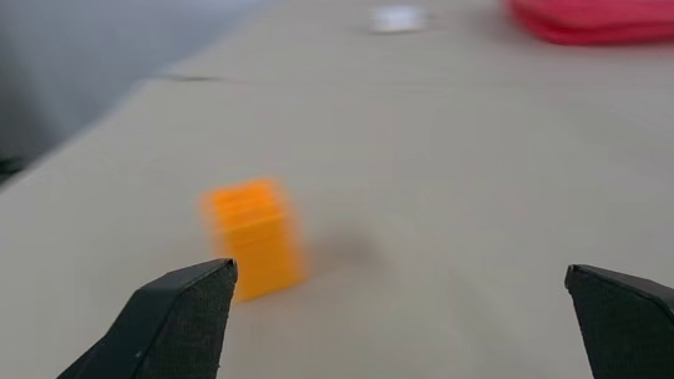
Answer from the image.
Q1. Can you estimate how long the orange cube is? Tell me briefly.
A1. Best guess, 1.8 inches.

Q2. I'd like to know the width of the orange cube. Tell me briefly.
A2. 1.1 inches, roughly.

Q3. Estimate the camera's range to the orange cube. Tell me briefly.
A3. 7.4 inches, roughly.

